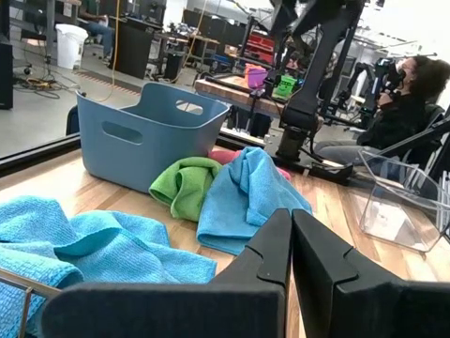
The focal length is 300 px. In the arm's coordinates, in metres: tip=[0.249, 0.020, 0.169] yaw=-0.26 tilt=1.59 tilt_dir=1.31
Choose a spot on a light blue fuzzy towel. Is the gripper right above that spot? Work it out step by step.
Light blue fuzzy towel: pixel (108, 245)
Spot straight below the gripper: below the image
Gap right in the image ≈ -0.118 m
Gap up in the image ≈ 0.131 m
Image right, in the arm's axes = (cos(yaw), sin(yaw)) = (cos(-0.26), sin(-0.26)) = (0.966, -0.257)
Image up, in the arm's axes = (-sin(yaw), cos(yaw)) = (0.257, 0.966)
Move = gap right × image right + gap up × image up = -0.118 × (0.966, -0.257) + 0.131 × (0.257, 0.966) = (-0.080, 0.157) m
Goal = tip + move = (0.249, 0.020) + (-0.080, 0.157) = (0.169, 0.177) m
Length of the move = √((-0.080)² + 0.157²) = 0.176 m
Lined up (within 0.02 m)? 0.176 ≥ 0.02, so no
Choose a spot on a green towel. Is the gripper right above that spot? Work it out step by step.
Green towel: pixel (181, 186)
Spot straight below the gripper: below the image
Gap right in the image ≈ -0.095 m
Gap up in the image ≈ 0.296 m
Image right, in the arm's axes = (cos(yaw), sin(yaw)) = (cos(-0.26), sin(-0.26)) = (0.966, -0.257)
Image up, in the arm's axes = (-sin(yaw), cos(yaw)) = (0.257, 0.966)
Move = gap right × image right + gap up × image up = -0.095 × (0.966, -0.257) + 0.296 × (0.257, 0.966) = (-0.016, 0.310) m
Goal = tip + move = (0.249, 0.020) + (-0.016, 0.310) = (0.233, 0.330) m
Length of the move = √((-0.016)² + 0.310²) = 0.310 m
Lined up (within 0.02 m)? 0.310 ≥ 0.02, so no
